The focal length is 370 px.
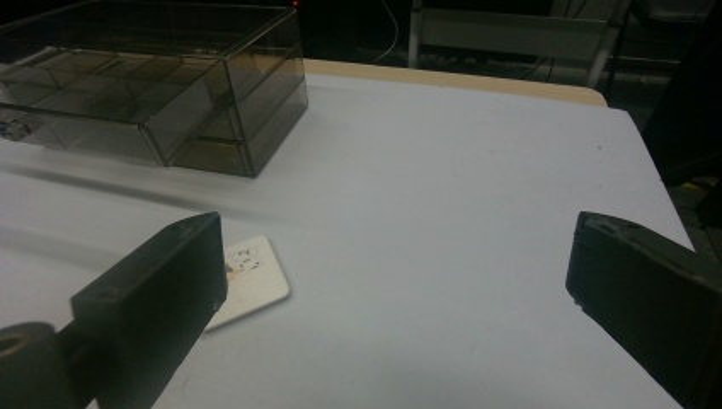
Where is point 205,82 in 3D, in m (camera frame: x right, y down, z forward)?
(-0.104, -0.081, 0.247)

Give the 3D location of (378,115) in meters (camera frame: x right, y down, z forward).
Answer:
(0.020, -0.094, 0.392)

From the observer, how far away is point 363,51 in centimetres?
189.7

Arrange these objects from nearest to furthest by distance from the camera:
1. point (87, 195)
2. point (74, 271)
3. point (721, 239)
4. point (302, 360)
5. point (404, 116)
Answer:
point (302, 360)
point (74, 271)
point (87, 195)
point (404, 116)
point (721, 239)

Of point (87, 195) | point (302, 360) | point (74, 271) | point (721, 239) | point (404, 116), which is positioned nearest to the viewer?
point (302, 360)

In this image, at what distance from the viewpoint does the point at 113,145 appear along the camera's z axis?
0.731 feet

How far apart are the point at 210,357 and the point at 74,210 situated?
194mm

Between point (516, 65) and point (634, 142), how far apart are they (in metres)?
1.578

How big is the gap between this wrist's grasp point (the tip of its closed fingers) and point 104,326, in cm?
7.5

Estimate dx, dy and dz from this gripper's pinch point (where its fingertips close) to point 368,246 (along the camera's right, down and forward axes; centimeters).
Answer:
(-0.3, 2.3, 14.8)

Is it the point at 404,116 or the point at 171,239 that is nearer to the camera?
the point at 171,239

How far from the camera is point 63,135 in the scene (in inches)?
9.02

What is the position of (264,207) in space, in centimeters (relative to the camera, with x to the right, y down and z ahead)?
(-7.5, 0.2, 29.3)

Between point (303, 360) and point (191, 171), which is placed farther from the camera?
point (191, 171)

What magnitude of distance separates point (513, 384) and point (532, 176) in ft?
0.594

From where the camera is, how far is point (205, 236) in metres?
0.078

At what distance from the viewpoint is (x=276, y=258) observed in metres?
0.254

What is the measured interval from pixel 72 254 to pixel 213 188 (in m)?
0.108

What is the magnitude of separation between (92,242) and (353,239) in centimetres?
19.2

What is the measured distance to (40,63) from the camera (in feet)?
1.034

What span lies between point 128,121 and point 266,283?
12.3 cm

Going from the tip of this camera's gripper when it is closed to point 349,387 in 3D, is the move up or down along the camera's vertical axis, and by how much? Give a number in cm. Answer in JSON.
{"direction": "down", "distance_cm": 8.8}

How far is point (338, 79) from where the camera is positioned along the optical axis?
1.514 feet

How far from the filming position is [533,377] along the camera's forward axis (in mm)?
191

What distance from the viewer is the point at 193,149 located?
1.028 ft

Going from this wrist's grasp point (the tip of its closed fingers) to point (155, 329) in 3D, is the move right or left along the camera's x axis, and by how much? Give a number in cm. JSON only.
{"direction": "left", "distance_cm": 4.5}

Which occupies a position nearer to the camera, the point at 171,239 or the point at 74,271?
the point at 171,239
